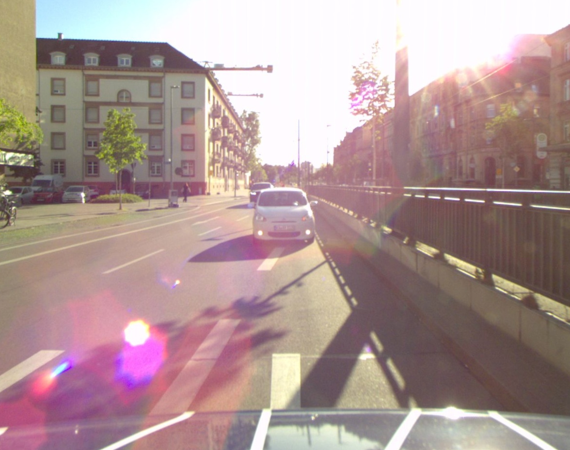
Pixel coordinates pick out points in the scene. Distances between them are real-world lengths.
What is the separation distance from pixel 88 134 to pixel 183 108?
1148 centimetres

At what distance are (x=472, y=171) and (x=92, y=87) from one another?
51212mm

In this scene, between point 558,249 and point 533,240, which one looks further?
point 533,240

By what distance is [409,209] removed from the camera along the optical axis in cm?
771

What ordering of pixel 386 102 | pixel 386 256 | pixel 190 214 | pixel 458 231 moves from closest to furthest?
pixel 458 231 → pixel 386 256 → pixel 386 102 → pixel 190 214

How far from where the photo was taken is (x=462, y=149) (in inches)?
2579

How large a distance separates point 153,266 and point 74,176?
154ft

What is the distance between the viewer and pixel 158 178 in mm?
52148

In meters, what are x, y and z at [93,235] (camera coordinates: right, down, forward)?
(-7.23, 0.35, 16.40)

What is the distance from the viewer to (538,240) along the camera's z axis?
3.80 m

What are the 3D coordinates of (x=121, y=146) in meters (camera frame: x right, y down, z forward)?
(-10.46, -5.04, 27.25)

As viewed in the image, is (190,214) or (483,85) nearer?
(190,214)

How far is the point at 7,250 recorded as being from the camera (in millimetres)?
12764

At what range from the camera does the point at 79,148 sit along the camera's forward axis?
50.2 metres

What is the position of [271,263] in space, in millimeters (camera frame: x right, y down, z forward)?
(-319, 787, 9329)

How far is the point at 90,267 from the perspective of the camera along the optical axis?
380 inches

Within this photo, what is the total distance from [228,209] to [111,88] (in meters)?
30.4

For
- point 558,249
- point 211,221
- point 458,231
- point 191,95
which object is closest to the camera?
point 558,249

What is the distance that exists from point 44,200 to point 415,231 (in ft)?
110

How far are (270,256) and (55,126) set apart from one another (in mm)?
48708

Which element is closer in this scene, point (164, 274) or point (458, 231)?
point (458, 231)

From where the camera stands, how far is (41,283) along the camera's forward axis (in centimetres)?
817

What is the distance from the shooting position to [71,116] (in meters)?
49.6
